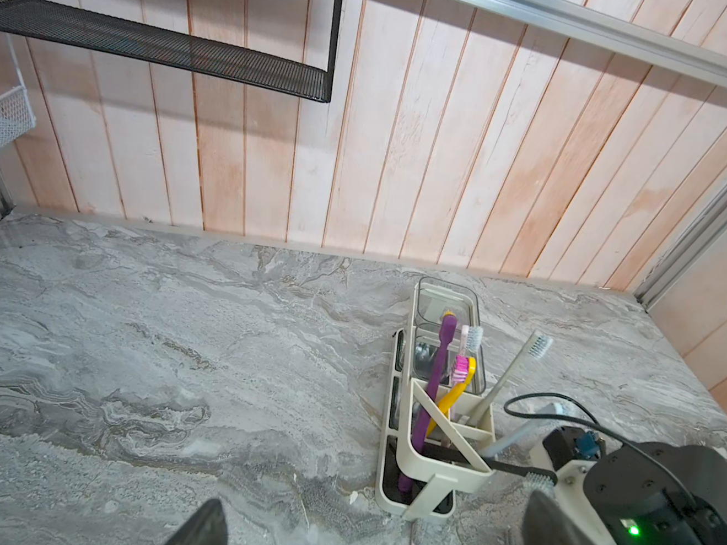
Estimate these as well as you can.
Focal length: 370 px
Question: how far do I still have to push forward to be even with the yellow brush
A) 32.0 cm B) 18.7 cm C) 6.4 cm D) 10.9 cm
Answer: B) 18.7 cm

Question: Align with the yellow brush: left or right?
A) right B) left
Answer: A) right

